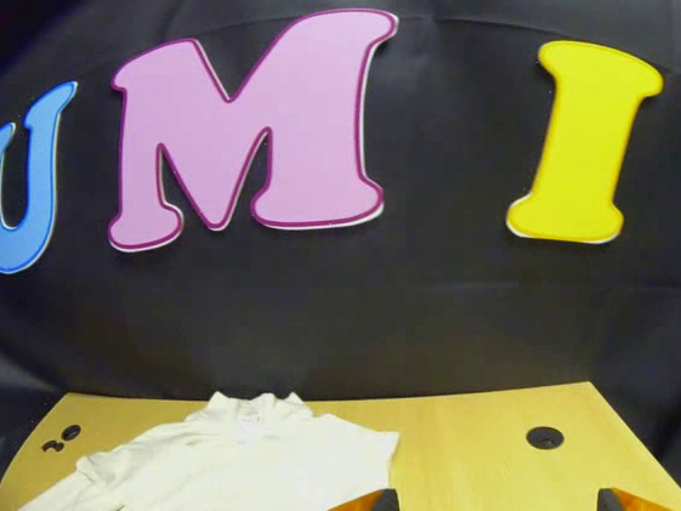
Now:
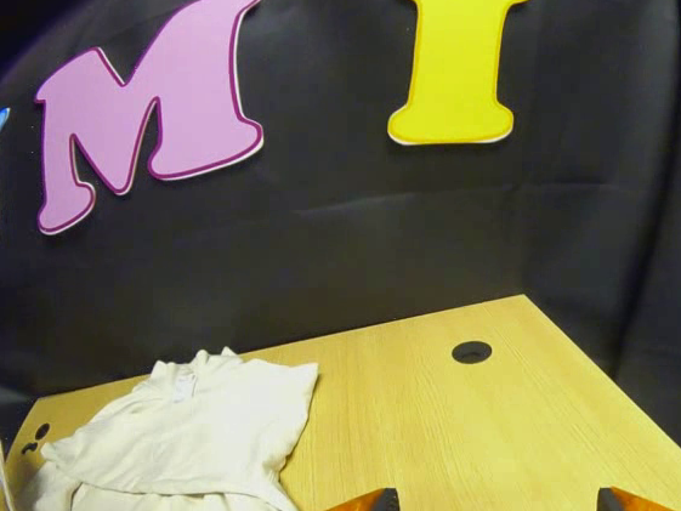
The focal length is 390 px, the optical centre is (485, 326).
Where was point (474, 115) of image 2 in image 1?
[588, 215]
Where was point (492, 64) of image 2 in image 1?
[615, 163]
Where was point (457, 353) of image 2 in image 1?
[530, 437]
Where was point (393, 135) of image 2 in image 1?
[511, 225]
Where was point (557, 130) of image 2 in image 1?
[652, 229]
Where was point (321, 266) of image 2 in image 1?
[410, 336]
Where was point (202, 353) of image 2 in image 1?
[268, 396]
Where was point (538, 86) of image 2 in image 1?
[645, 183]
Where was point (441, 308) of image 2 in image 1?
[511, 387]
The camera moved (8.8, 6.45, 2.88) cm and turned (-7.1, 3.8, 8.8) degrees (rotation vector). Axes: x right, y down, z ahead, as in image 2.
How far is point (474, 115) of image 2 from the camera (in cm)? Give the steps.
In image 1: (588, 215)
Lens distortion: too large to triangulate
Estimated depth ≈ 44.5 cm
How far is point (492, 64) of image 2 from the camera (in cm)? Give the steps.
In image 1: (615, 163)
Lens distortion: too large to triangulate
Estimated depth ≈ 40.4 cm
